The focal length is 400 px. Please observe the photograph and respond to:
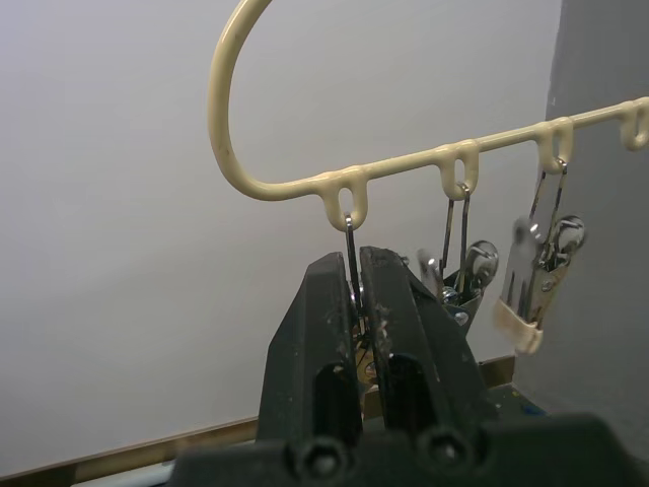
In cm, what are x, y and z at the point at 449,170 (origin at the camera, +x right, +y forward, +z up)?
(4.2, 13.7, 2.5)

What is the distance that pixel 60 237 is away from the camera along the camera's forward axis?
65.6cm

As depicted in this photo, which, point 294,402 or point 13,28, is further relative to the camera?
point 13,28

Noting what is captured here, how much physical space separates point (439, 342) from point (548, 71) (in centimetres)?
84.3

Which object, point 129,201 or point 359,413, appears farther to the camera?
point 129,201

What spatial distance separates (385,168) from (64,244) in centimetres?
70.7

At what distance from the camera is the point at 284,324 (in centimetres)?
7.6

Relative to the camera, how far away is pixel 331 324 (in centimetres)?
7.2

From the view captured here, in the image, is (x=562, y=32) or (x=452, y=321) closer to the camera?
(x=452, y=321)

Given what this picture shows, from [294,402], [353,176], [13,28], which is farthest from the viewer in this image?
[13,28]

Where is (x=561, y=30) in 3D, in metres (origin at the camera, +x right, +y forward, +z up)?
(0.424, 0.711, 0.382)

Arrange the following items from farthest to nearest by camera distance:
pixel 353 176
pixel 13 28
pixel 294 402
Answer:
1. pixel 13 28
2. pixel 353 176
3. pixel 294 402

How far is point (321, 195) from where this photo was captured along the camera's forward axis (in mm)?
118

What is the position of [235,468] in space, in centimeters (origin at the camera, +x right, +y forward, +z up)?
(-1.1, 4.8, -2.8)

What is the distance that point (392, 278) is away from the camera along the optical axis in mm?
82

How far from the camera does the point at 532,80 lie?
73.6cm

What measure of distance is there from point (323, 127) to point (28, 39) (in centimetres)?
44.2

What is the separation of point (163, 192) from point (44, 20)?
0.279 metres

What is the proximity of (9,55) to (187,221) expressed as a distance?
0.333m

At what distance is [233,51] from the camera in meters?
0.102

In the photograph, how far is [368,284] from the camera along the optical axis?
82mm

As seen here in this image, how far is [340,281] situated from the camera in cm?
8.5
